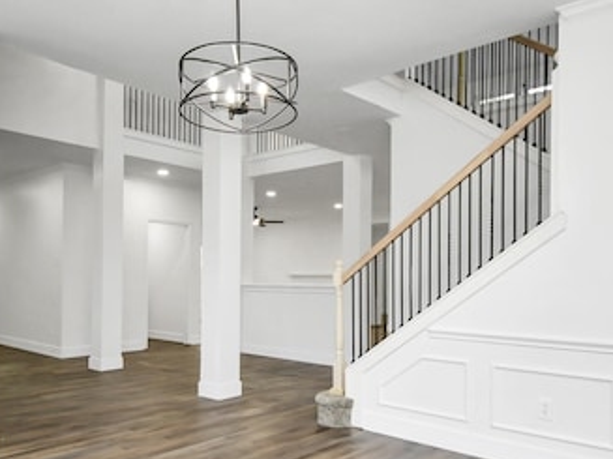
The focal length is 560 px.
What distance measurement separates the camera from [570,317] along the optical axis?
3.39 meters

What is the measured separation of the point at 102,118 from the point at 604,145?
5.60 meters

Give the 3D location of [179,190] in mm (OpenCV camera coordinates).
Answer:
(-2270, -675, 9812)

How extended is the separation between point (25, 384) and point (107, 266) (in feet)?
5.80

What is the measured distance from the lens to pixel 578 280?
134 inches

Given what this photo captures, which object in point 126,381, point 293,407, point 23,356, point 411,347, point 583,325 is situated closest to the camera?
point 583,325

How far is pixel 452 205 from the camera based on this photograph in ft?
17.5

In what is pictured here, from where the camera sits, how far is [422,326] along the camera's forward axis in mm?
3994

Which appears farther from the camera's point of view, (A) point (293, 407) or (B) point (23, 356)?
(B) point (23, 356)

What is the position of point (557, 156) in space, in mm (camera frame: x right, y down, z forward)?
(1559, -445, 3586)

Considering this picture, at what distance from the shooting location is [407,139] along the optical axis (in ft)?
18.7

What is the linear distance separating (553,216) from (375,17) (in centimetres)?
168

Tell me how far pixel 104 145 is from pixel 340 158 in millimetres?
3168

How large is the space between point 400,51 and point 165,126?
536 cm

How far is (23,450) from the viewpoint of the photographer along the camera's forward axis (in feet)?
11.6

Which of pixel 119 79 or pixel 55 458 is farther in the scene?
pixel 119 79

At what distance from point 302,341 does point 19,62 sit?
188 inches

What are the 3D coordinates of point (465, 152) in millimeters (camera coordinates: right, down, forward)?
(1515, -722, 5475)

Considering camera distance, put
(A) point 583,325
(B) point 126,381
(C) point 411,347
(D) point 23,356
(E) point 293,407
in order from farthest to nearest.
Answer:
(D) point 23,356, (B) point 126,381, (E) point 293,407, (C) point 411,347, (A) point 583,325

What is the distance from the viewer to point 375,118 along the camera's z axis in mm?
5822

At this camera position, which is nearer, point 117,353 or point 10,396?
point 10,396

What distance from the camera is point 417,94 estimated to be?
5.67 meters

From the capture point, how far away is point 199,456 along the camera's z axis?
349cm
